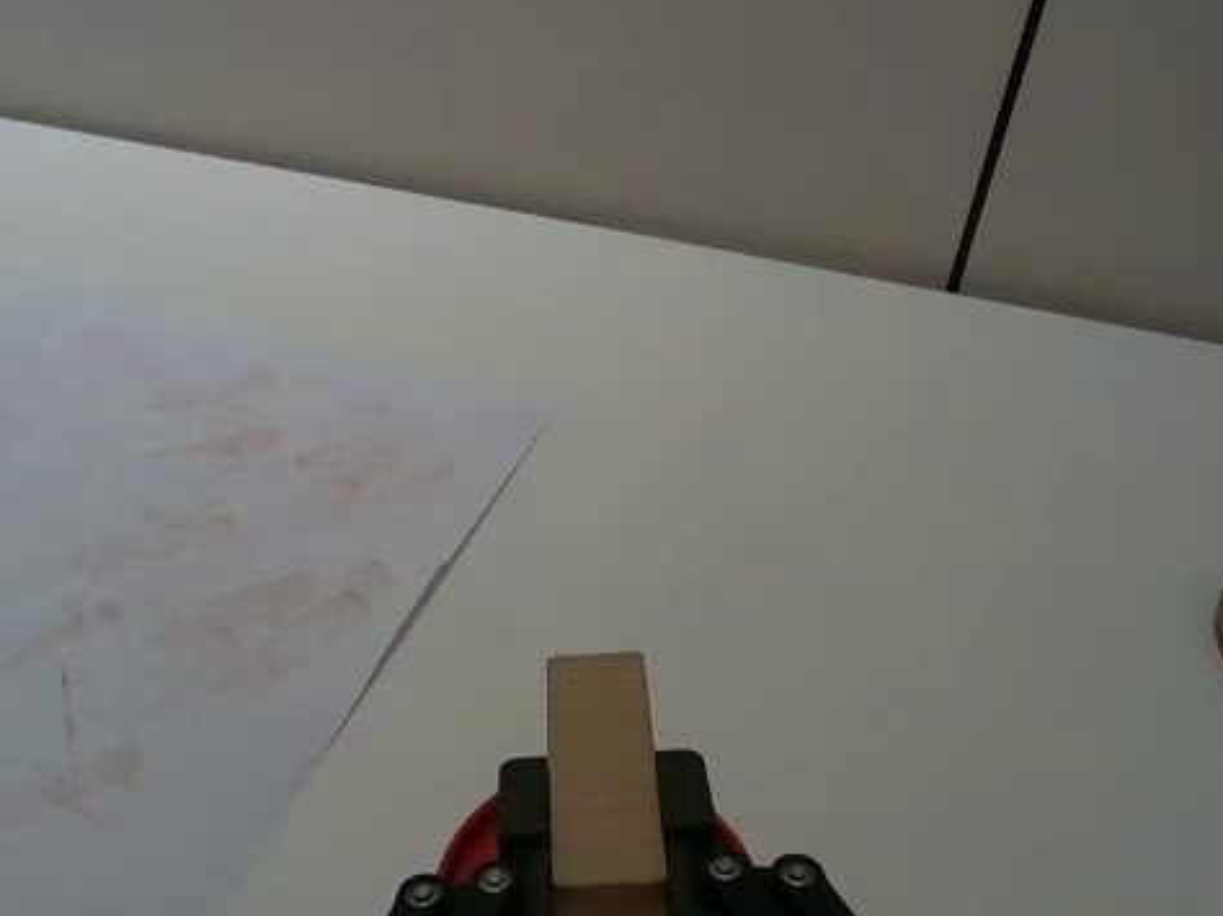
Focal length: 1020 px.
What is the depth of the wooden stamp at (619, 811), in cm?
16.1
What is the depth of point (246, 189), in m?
0.443
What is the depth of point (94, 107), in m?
0.485
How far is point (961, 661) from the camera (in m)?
0.260
